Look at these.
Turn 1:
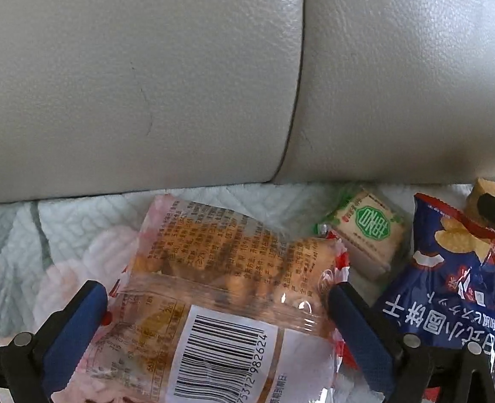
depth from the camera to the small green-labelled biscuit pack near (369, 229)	139mm.
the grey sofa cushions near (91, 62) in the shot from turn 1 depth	79mm.
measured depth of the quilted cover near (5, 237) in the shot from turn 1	120mm.
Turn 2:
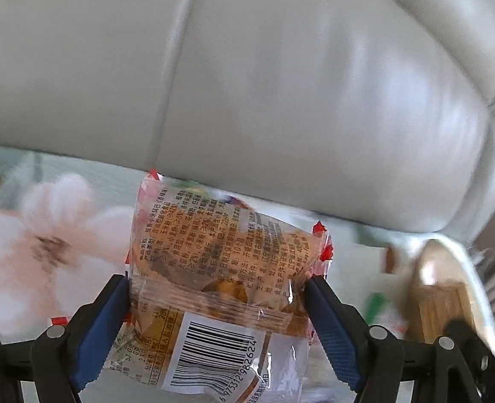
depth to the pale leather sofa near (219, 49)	208mm.
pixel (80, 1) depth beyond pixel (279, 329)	44mm.
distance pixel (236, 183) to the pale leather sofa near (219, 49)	158mm.
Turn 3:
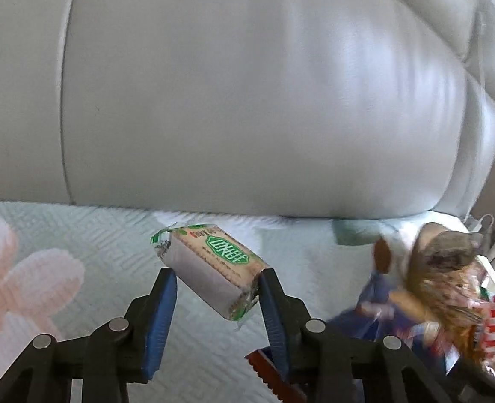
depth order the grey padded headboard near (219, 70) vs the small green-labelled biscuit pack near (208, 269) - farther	The grey padded headboard.
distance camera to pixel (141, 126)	191mm.
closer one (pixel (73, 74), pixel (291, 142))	Pixel (73, 74).
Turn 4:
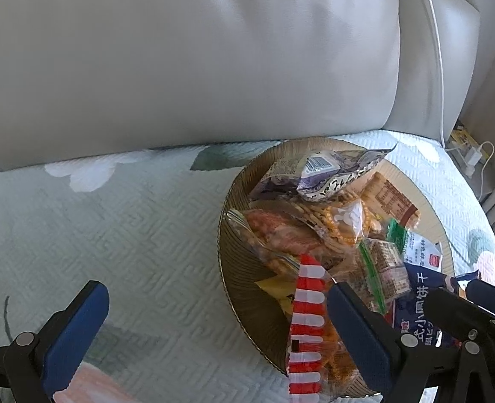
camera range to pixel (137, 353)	201mm.
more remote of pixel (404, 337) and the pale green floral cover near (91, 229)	The pale green floral cover near (91, 229).
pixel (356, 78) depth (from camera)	405mm.
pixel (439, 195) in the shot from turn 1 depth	182mm.
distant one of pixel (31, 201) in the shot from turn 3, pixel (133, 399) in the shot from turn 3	Pixel (31, 201) in the shot from turn 3.
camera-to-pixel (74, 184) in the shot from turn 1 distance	128mm.
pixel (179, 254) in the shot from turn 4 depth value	264mm.
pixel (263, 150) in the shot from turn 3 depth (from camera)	241mm.
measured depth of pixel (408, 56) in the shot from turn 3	231mm.
